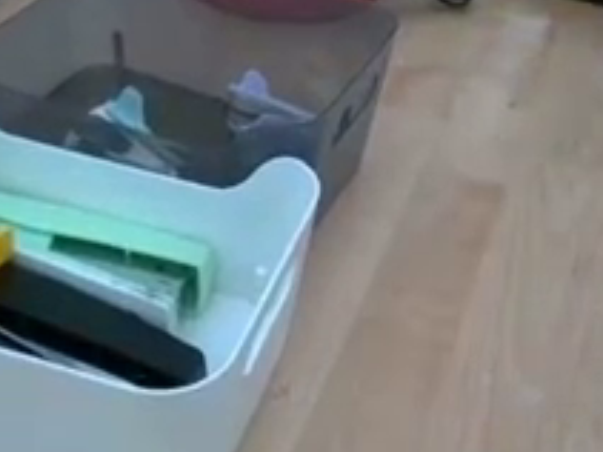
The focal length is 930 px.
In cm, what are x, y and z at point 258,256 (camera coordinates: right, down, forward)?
(-1.7, 1.4, 40.9)

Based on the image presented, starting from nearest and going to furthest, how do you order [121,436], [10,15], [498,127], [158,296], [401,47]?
[121,436], [158,296], [10,15], [498,127], [401,47]

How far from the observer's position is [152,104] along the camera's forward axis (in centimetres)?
54.6

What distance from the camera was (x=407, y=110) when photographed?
1.902ft

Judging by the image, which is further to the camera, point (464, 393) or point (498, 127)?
point (498, 127)

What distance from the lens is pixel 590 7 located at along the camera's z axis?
723 millimetres

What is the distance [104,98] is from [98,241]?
163mm

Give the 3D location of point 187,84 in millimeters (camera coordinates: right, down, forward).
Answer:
(-64, -80, 563)

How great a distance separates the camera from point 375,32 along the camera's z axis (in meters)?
0.495

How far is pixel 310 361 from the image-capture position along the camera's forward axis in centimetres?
40.6

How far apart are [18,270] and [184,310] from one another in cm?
6.8

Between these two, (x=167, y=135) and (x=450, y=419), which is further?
(x=167, y=135)

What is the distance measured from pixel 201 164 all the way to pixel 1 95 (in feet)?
0.303

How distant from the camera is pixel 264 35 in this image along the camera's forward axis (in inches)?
20.83

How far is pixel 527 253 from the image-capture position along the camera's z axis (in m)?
0.479

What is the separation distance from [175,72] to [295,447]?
0.271 m

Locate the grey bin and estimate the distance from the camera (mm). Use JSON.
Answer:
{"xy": [167, 64], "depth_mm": 562}

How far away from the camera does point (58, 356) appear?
1.189 feet
